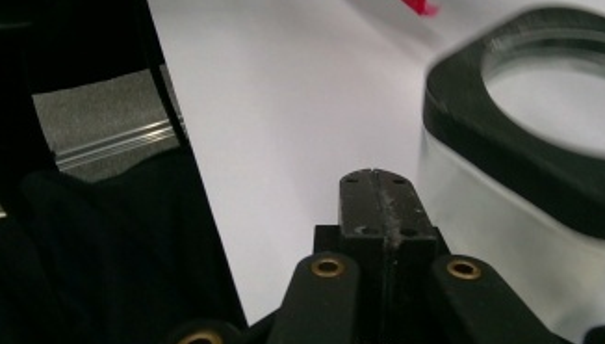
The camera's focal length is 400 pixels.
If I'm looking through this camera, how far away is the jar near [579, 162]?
It's 3.4 inches away.
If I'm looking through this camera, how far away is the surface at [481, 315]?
It's 2.3 inches away.
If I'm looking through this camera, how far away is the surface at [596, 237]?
It's 3.4 inches away.
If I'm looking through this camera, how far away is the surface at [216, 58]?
It's 11.4 inches away.
